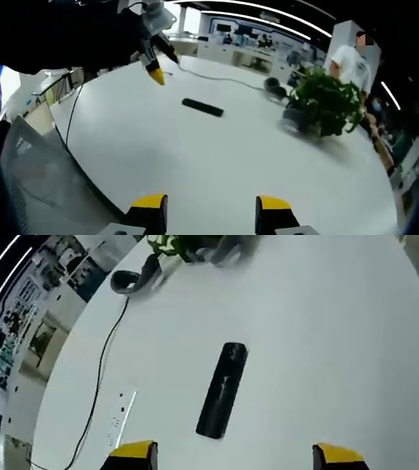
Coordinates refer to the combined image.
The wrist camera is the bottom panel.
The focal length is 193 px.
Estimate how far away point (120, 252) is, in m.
1.998
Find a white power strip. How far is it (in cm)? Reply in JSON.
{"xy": [121, 418], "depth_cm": 30.7}
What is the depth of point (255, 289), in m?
0.371
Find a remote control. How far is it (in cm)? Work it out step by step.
Pixel: (222, 390)
Endpoints: (209, 385), (236, 394)
Apparent span = √((236 − 209)² + (394 − 385)²) = 28 px
Actual span ≈ 4.1 cm
Distance from the camera = focal length × actual span / apparent span = 193 × 4.1 / 28 = 28.3 cm
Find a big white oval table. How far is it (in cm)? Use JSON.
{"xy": [328, 315], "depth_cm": 29.5}
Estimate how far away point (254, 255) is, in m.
0.435
